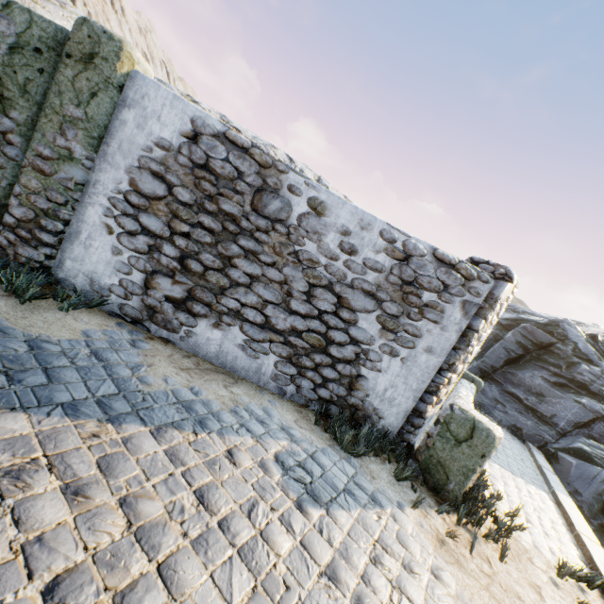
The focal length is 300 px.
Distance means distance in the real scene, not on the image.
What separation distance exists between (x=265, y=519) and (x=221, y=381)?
75.2 inches

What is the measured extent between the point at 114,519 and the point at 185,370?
2.05 meters

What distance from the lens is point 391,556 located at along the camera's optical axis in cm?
277

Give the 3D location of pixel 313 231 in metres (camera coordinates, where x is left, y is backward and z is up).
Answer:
(-0.16, -4.12, 0.96)

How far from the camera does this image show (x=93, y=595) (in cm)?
155

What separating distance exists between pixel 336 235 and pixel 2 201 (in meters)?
4.40

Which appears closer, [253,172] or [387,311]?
[253,172]

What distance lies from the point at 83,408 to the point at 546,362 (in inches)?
566

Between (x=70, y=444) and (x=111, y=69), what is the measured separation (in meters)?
4.07

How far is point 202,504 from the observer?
2307 mm

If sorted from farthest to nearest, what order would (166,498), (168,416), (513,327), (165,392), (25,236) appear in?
(513,327)
(25,236)
(165,392)
(168,416)
(166,498)

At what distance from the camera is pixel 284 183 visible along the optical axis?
13.1 ft

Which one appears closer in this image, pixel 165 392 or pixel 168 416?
pixel 168 416

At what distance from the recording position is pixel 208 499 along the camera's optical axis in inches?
93.2

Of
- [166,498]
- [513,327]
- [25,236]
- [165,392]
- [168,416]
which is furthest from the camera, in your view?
[513,327]

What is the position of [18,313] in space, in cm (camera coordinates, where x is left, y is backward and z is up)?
(306, -326, -13)

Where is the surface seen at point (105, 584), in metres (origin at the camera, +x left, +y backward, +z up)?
(1.05, -1.61, -1.51)

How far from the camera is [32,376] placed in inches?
103

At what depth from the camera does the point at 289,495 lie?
9.25ft

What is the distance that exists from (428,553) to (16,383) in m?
4.10

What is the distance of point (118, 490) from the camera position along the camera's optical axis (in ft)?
6.86

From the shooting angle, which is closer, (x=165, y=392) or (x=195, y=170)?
(x=165, y=392)

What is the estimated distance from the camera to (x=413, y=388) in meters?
4.56
